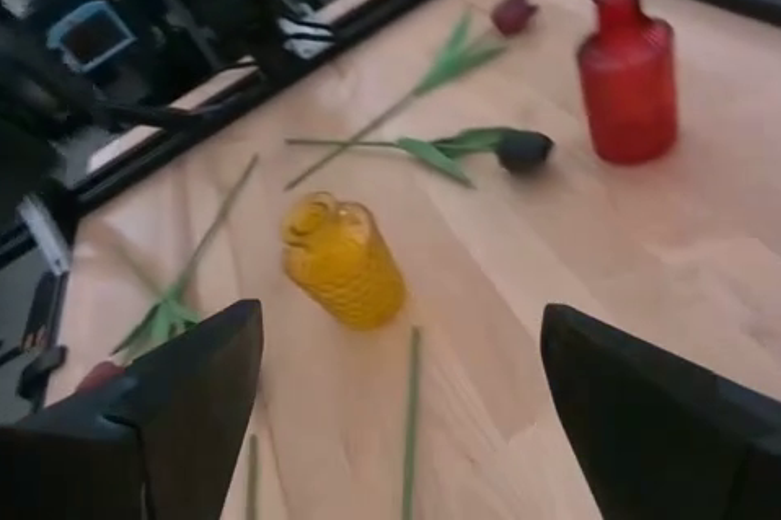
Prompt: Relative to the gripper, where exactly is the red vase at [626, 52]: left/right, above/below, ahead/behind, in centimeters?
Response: right 15.9 centimetres / up 4.4 centimetres / forward 25.4 centimetres

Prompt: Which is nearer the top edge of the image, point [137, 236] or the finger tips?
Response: point [137, 236]

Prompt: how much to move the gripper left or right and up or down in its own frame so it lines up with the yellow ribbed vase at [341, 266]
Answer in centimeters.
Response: left 2.1 centimetres / down 8.8 centimetres

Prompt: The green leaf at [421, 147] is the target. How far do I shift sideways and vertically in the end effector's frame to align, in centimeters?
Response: right 4.9 centimetres / down 4.7 centimetres

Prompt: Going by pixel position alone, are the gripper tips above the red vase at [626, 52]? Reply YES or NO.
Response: NO

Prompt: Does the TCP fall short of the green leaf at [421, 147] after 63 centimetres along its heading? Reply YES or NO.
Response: NO

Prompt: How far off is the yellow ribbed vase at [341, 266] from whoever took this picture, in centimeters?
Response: around 34.4 centimetres

